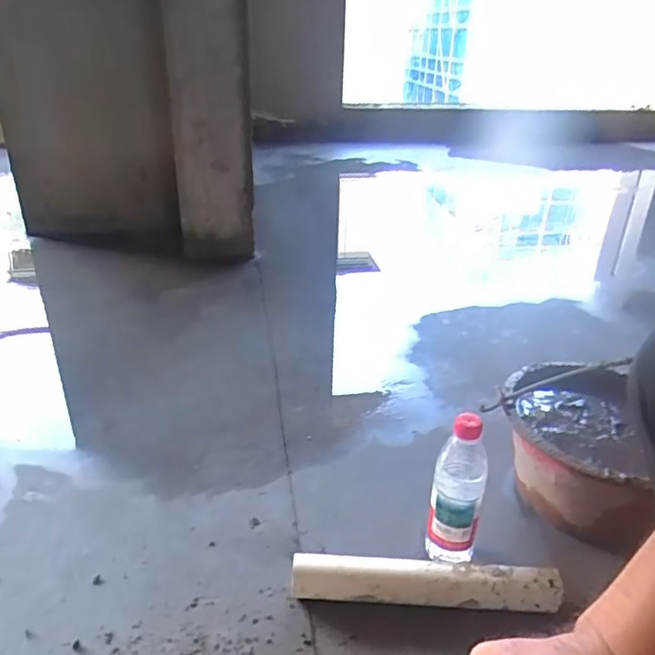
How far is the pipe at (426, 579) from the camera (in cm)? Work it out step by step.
Endpoints: (291, 575), (563, 591)
Actual size ≈ 34.0 cm
Apparent size = √((563 - 291)² + (591 - 575)²) = 272 px
Focal length ≈ 560 px
Depth = focal length · actual size / apparent size = 560 · 34.0 / 272 = 70.0 cm
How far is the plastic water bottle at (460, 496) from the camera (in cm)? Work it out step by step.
Endpoints: (473, 412), (444, 562)
Actual size ≈ 19.6 cm
Apparent size = √((473 - 444)² + (562 - 412)²) = 153 px
Depth = focal length · actual size / apparent size = 560 · 19.6 / 153 = 71.7 cm
